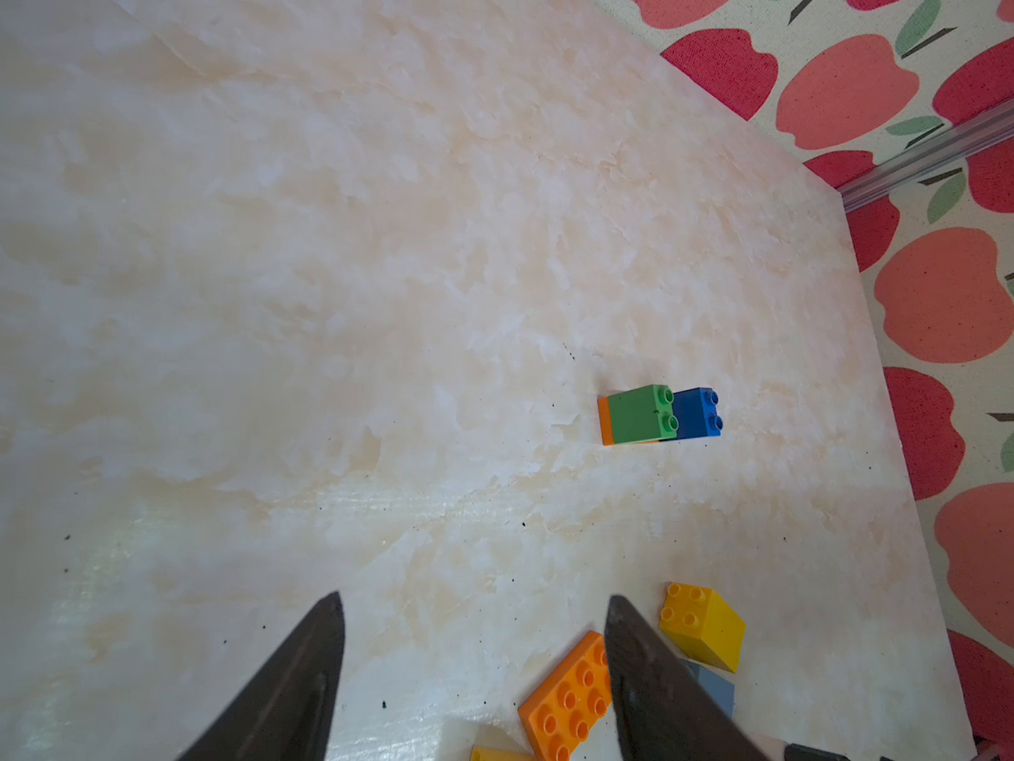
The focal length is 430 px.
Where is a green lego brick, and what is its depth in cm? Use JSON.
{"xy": [641, 418], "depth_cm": 27.3}
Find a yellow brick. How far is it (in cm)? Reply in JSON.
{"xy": [705, 627], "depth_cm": 26.7}
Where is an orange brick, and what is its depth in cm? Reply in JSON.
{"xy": [565, 706], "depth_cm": 22.5}
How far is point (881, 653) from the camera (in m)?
0.430
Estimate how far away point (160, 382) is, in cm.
18.0
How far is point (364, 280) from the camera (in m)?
0.238
